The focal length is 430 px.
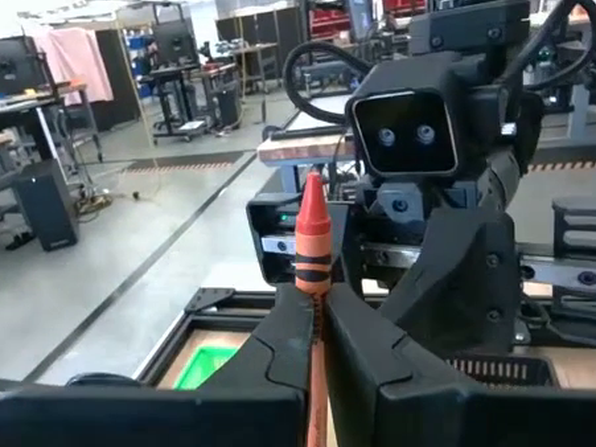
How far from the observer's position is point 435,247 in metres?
0.17

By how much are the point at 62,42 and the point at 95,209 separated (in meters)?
2.34

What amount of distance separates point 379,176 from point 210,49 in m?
5.53

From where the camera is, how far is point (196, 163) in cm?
478.3

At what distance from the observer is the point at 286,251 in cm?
24.0

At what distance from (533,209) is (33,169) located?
11.446ft

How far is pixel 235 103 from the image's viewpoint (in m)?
5.40

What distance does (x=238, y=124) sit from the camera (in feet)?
18.83

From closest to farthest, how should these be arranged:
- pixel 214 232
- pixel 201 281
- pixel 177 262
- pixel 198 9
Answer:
1. pixel 201 281
2. pixel 177 262
3. pixel 214 232
4. pixel 198 9

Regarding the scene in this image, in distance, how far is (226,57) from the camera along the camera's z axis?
5.23m

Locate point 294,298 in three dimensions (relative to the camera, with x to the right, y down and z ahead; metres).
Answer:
(-0.001, 0.016, 0.092)

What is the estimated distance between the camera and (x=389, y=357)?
0.220ft

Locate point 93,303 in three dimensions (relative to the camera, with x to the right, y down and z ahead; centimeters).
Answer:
(-117.8, 45.9, 238.7)

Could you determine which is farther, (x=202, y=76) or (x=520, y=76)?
(x=202, y=76)

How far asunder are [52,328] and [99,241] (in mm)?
1092

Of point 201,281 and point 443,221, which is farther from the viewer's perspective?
point 201,281

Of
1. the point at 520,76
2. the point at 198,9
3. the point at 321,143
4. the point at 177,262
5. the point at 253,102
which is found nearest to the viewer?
the point at 520,76

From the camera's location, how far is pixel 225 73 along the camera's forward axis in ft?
17.32

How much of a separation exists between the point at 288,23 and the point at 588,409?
567.7 cm

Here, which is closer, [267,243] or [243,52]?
[267,243]

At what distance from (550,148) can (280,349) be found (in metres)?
3.95

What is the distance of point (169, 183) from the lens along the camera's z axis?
4271 millimetres

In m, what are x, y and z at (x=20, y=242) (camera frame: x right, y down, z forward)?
(-2.239, 0.154, 3.320)
